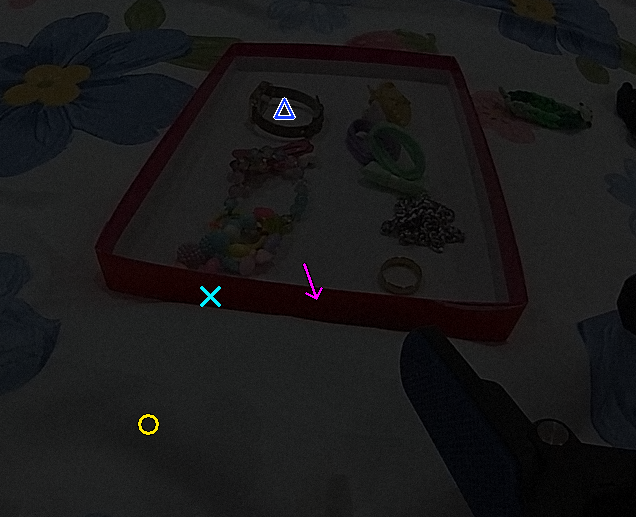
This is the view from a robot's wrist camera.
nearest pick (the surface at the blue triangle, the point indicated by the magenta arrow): point indicated by the magenta arrow
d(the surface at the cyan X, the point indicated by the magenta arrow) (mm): 49
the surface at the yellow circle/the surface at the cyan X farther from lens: surface at the cyan X
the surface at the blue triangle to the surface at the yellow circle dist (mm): 288
